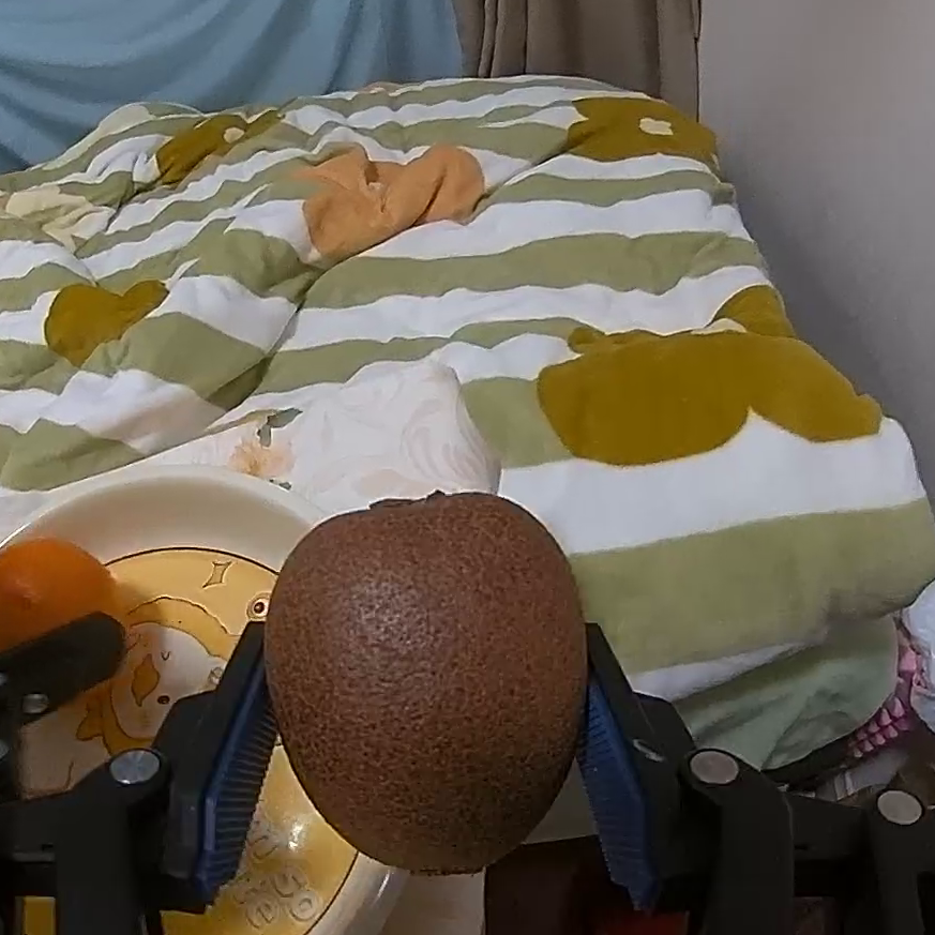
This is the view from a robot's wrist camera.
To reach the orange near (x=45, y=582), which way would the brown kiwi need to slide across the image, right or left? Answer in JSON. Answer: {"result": "left"}
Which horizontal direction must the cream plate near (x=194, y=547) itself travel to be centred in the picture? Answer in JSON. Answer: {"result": "right"}
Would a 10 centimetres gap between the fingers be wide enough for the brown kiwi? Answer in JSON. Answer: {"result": true}
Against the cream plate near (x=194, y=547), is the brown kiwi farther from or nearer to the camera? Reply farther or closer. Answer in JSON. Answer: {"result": "closer"}
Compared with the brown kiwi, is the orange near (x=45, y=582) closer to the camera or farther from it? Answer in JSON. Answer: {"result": "farther"}
